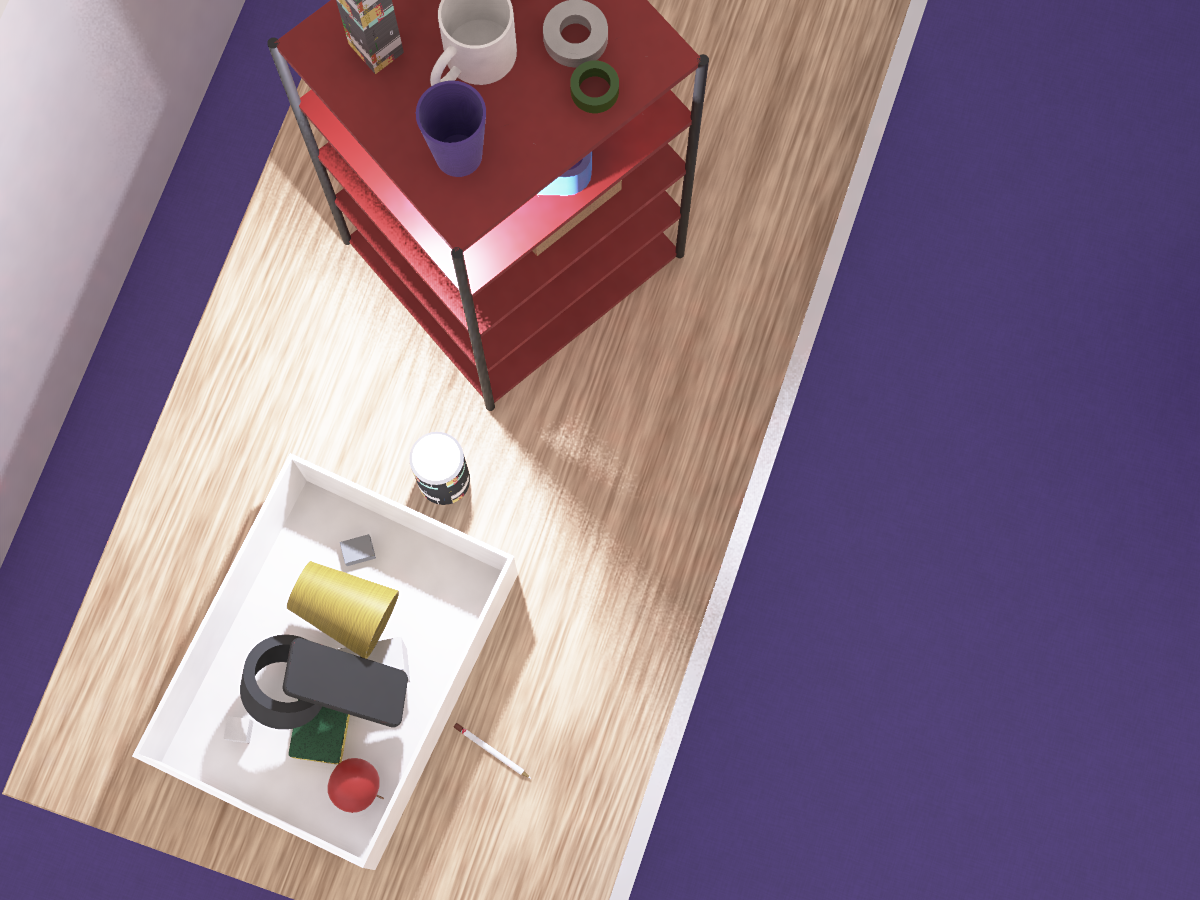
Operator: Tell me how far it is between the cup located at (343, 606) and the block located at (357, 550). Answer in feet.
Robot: Approximately 0.5 ft
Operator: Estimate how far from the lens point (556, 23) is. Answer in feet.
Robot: Approximately 6.1 ft
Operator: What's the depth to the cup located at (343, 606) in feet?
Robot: Approximately 7.1 ft
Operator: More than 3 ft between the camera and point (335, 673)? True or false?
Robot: True
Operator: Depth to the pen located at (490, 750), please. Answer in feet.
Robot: Approximately 7.4 ft
